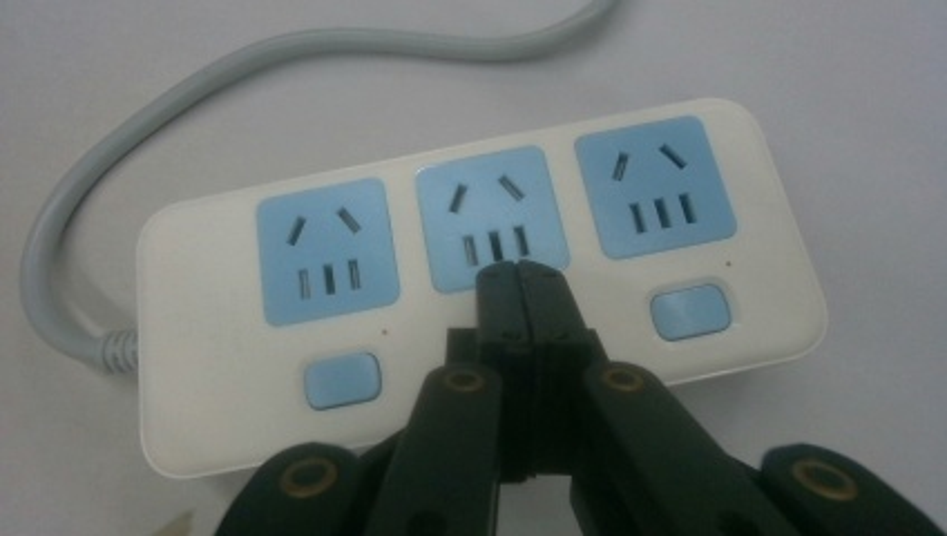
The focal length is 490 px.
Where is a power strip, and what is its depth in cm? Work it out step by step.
Pixel: (307, 273)
Edges: (142, 350), (793, 219)
Size in pixels = sqrt((793 - 142)^2 + (350 - 219)^2) = 664 px
Real size: about 16.3 cm
Depth = focal length * real size / size in pixels = 490 * 16.3 / 664 = 12.0 cm
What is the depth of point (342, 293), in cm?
11.8
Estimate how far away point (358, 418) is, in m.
0.112
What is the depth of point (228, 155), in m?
0.162
